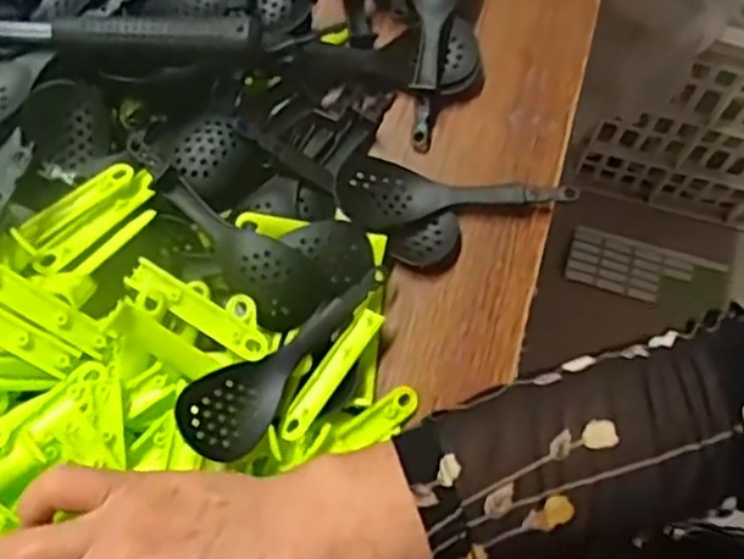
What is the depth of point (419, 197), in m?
0.423
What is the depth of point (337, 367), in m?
0.395
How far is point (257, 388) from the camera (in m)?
0.382
